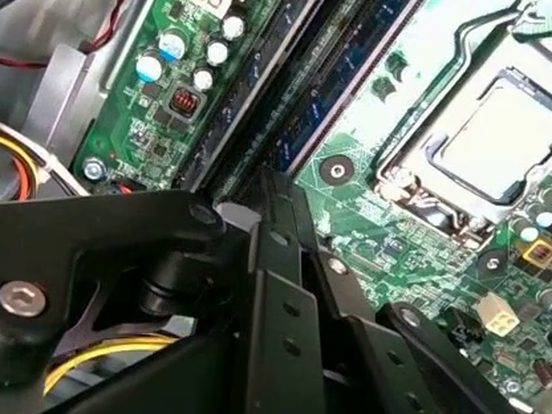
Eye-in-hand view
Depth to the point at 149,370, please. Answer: Approximately 2.9 inches.
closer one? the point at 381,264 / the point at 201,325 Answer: The point at 201,325.
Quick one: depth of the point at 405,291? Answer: Approximately 8.5 inches.
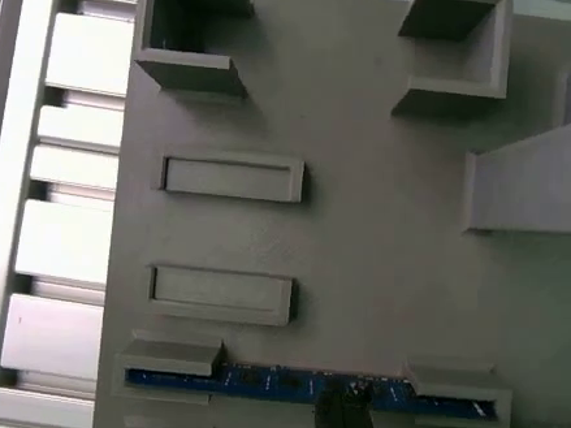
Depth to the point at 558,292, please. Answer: Approximately 8.2 inches.
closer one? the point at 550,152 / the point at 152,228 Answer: The point at 550,152.
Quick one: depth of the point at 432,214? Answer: Approximately 8.2 inches.
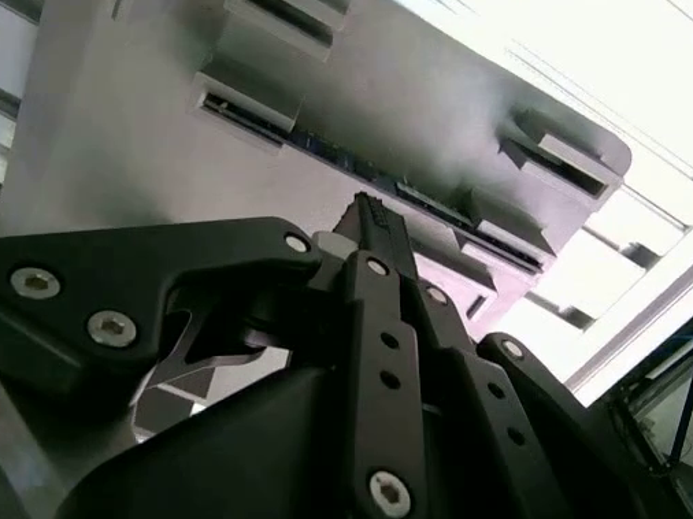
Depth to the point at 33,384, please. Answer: Approximately 2.8 inches.
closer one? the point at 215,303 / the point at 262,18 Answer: The point at 215,303.
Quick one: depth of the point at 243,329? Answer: Approximately 4.4 inches.
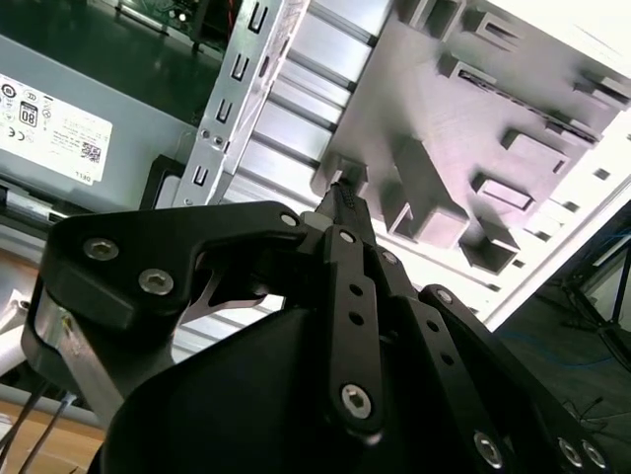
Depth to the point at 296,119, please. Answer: Approximately 14.1 inches.
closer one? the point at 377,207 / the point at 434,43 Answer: The point at 434,43.
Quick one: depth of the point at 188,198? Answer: Approximately 8.4 inches.
